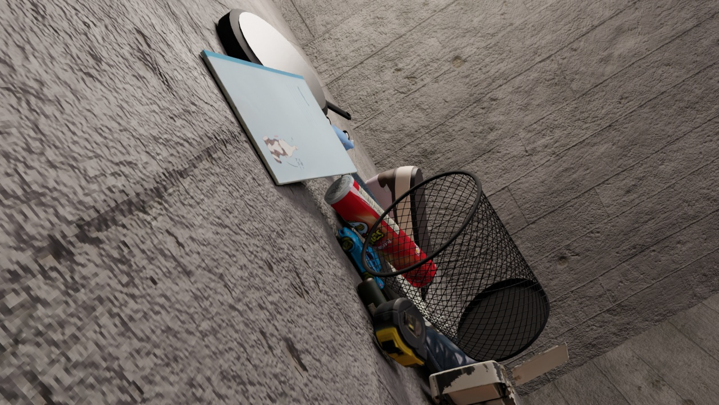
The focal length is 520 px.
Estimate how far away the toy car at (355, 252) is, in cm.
74.1
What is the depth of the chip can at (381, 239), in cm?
77.8
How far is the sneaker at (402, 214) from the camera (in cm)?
101.7
